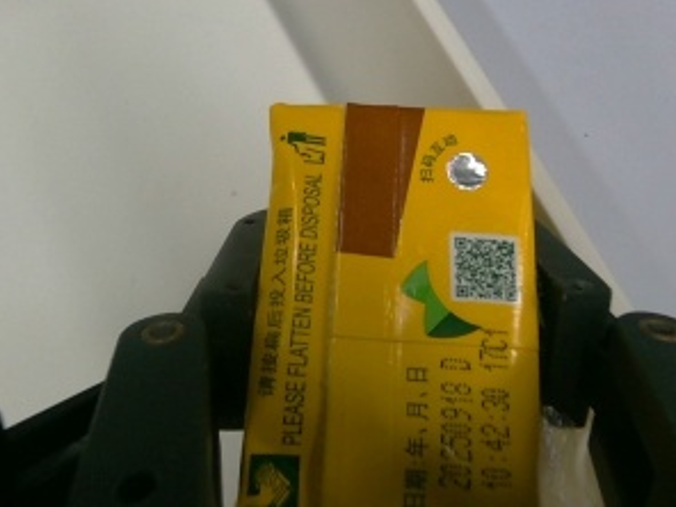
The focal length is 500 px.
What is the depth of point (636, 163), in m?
0.18
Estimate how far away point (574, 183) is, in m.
0.18
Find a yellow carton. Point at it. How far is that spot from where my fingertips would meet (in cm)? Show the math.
Where the fingertips would meet: at (394, 261), depth ~ 11.2 cm
Yellow carton: at (391, 421), depth ~ 7.1 cm
Forward = object depth - fingertip depth = 7.1 - 11.2 = -4.1 cm
Right of the fingertips ~ -0.4 cm
Down from the fingertips ~ 2.0 cm
Distance = sqrt(forward**2 + right**2 + down**2) = sqrt((-4.1)**2 + (-0.4)**2 + 2.0**2) = 4.6 cm
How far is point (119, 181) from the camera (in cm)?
18.8
